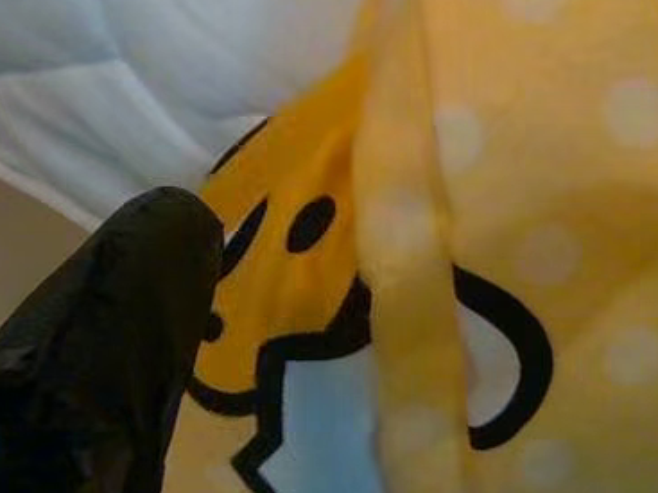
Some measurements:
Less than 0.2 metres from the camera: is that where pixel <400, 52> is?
yes
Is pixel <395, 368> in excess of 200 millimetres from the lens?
no
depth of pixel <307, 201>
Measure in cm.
14.9 centimetres
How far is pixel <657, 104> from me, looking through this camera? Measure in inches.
4.2 inches
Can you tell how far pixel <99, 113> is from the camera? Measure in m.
0.231 metres
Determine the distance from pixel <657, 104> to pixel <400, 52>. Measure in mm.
41 millimetres
